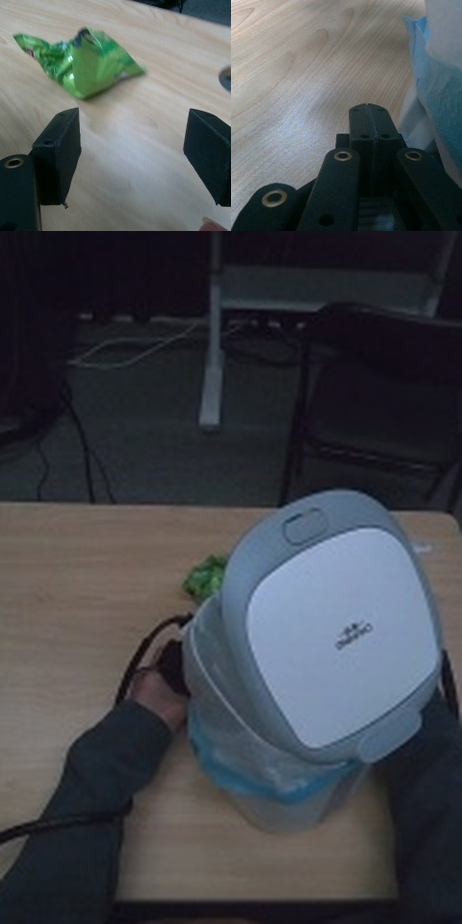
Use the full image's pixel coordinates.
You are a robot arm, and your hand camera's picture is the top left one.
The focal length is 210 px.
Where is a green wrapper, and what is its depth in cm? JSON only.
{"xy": [82, 60], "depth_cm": 18.5}
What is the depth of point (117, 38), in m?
0.30
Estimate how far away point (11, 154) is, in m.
0.21
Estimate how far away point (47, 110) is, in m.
0.23
